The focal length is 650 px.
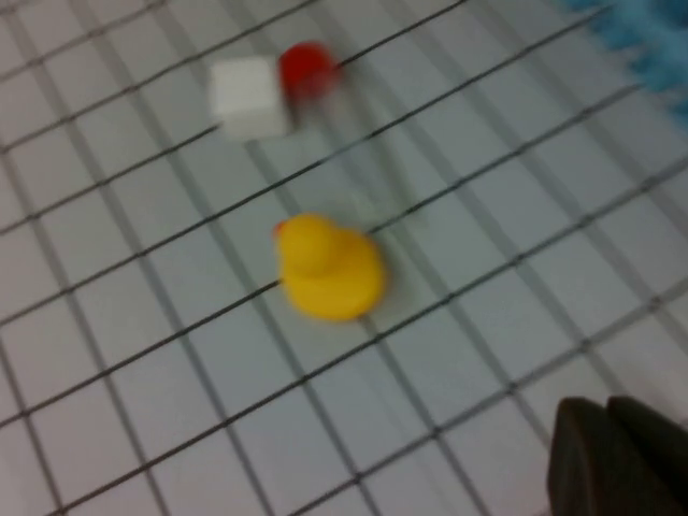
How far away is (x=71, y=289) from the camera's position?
34.2 cm

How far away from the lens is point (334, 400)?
30.9 centimetres

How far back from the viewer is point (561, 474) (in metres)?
0.109

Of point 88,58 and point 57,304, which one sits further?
point 88,58

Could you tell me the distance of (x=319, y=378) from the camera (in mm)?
314

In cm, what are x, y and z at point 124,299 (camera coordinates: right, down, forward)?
(-10.9, 1.8, 33.7)

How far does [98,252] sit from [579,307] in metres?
0.249

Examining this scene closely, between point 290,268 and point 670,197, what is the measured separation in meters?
0.201

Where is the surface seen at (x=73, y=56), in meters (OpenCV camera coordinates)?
(-0.160, -0.128, 0.400)

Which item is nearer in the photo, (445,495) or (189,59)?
(445,495)

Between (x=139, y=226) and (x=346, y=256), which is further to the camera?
(x=139, y=226)

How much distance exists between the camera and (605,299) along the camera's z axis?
1.051 feet

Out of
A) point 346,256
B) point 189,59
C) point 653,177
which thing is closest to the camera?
point 346,256

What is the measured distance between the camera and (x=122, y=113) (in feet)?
1.256

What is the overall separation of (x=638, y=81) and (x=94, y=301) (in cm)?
32.0

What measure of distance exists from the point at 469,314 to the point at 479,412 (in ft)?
0.157

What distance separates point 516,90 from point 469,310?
0.137m

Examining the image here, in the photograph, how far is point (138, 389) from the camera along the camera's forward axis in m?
0.317

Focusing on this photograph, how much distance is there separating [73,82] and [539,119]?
0.273 metres

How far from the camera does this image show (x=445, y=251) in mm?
336

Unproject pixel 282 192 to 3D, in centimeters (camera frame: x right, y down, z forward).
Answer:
(-3.0, -4.0, 35.6)

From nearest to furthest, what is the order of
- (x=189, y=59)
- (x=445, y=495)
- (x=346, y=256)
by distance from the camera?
(x=445, y=495), (x=346, y=256), (x=189, y=59)

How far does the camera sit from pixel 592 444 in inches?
3.71
